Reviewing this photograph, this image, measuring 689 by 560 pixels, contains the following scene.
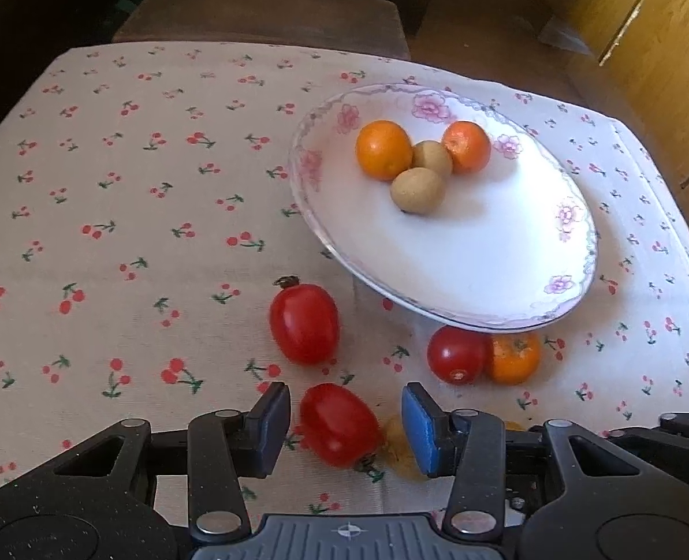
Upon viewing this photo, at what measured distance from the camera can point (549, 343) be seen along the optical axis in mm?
224

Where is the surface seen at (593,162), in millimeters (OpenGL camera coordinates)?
(222, 107, -332)

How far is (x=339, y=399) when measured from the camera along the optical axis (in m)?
0.16

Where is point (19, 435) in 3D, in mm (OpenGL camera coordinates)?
(-142, -66, -140)

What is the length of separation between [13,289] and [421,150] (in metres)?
0.24

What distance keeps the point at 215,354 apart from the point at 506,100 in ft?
1.06

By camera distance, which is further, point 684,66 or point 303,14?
point 684,66

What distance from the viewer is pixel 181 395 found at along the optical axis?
0.561ft

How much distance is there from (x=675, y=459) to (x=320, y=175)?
0.719 ft

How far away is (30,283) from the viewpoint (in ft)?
0.58

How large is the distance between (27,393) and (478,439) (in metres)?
0.18

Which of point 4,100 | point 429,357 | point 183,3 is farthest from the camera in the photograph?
point 183,3

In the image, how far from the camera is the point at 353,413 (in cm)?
16.1

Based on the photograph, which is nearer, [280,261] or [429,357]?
[429,357]

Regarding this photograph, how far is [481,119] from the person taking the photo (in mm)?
281

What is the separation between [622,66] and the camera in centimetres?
77.6

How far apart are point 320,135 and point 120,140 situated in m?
0.13

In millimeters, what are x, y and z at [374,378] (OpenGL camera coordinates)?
(14, -45, -196)

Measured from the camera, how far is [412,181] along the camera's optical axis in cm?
23.1

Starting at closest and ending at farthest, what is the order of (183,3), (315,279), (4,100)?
1. (315,279)
2. (4,100)
3. (183,3)

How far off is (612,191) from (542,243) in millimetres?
137

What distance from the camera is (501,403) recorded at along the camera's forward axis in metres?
0.20

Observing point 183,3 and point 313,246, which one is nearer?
point 313,246
